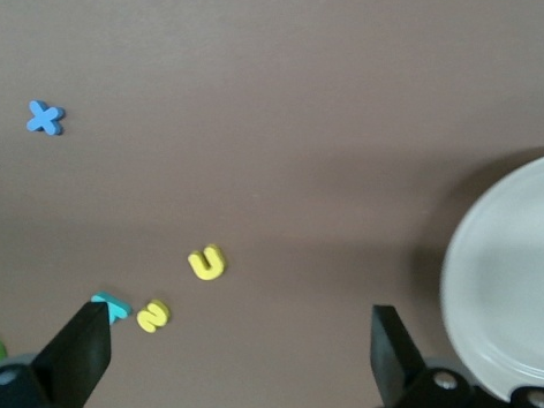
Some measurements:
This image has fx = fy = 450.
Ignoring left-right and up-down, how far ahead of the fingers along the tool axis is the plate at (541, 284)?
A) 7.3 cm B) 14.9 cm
B

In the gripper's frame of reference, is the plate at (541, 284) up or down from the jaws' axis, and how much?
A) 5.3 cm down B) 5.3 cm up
A

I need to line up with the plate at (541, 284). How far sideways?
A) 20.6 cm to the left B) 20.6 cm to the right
B

